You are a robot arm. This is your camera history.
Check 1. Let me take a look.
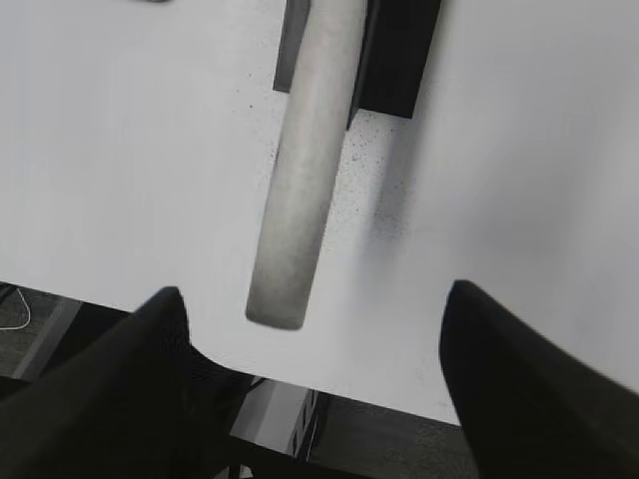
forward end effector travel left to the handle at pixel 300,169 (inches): 1.2
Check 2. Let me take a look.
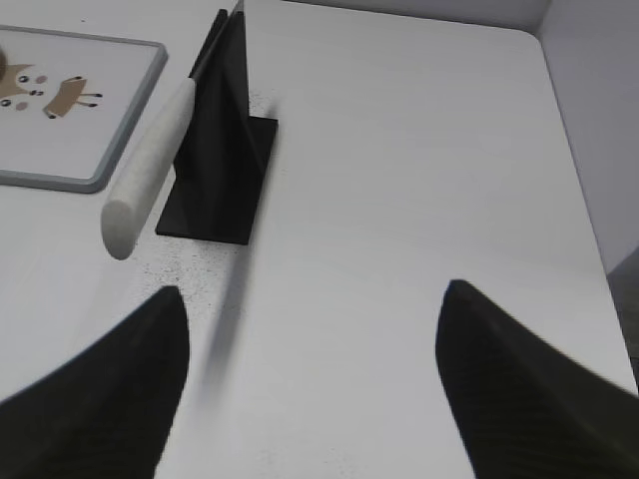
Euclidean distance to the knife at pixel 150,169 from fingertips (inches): 7.0
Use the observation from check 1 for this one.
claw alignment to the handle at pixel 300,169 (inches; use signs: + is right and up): -0.1, 1.2
